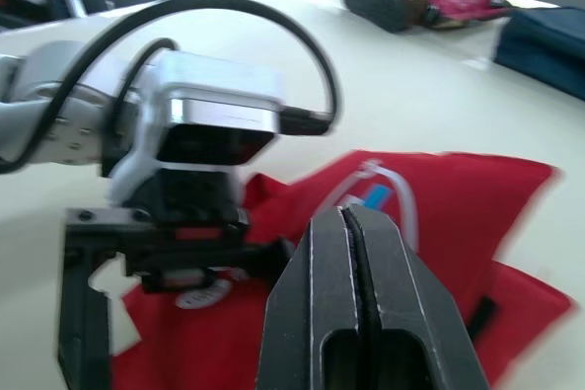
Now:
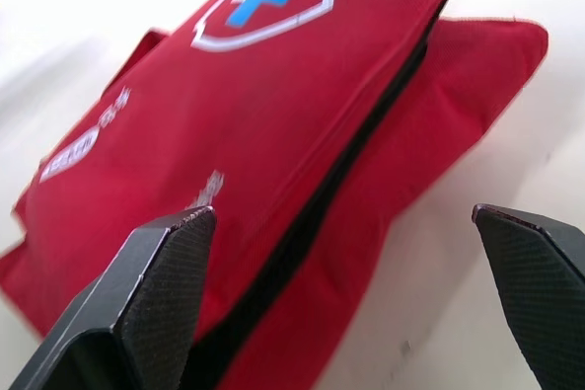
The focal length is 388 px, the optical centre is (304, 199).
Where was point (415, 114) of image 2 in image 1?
[485, 349]
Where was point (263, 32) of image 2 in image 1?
hidden
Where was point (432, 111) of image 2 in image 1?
[496, 350]
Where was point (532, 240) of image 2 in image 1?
on the gripper
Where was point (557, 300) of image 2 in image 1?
on the gripper
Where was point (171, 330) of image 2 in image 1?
on the gripper
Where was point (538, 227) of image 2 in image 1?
on the gripper
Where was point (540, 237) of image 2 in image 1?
on the gripper
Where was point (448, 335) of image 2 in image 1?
out of view
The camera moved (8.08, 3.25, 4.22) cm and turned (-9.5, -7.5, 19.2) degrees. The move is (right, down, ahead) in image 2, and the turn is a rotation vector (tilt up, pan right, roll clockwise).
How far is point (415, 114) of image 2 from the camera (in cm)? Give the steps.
In image 1: (485, 349)
Lens distortion: small
Without the rotation = (485, 349) rotated by (9.5, 7.5, -19.2) degrees = (574, 211)
Shift in x = 574 − 415 = 159 px
Pixels from centre = 574 − 304 = 270 px
Depth = (focal length × move right − pixels from centre × move ahead) / shift = (388 × 8.08 − 270 × 4.22) / 159 = (3135.04 − 1139.4) / 159 = 1995.64 / 159 = 12.6 cm
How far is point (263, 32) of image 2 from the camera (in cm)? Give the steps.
In image 1: hidden, so can't triangulate
Depth by eye ≈ 13.3 cm
